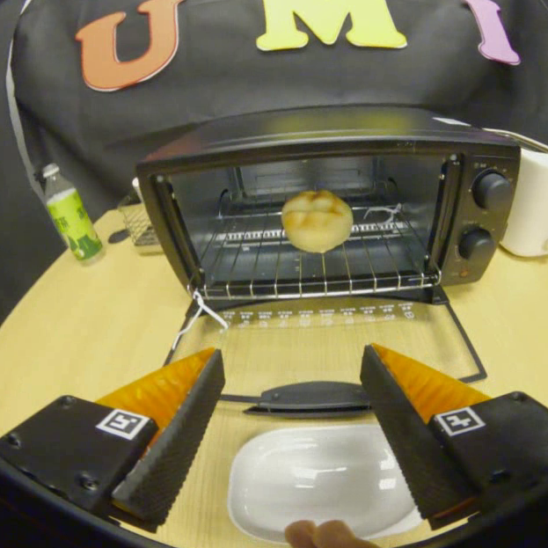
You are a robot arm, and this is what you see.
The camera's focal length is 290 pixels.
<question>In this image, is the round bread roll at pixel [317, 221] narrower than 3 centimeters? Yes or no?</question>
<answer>No.</answer>
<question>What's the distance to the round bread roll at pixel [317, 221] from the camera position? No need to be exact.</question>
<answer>The camera is 25 centimeters from the round bread roll at pixel [317, 221].</answer>
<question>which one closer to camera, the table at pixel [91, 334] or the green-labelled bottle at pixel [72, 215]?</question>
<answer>The table is closer.</answer>
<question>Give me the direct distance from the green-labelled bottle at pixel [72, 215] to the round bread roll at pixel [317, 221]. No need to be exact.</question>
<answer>That's roughly 39 centimeters.</answer>
